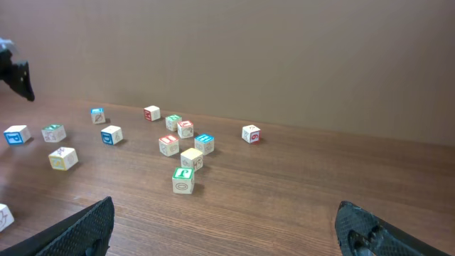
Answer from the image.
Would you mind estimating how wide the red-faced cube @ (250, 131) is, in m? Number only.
0.04
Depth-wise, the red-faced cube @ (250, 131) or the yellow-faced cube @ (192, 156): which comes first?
yellow-faced cube
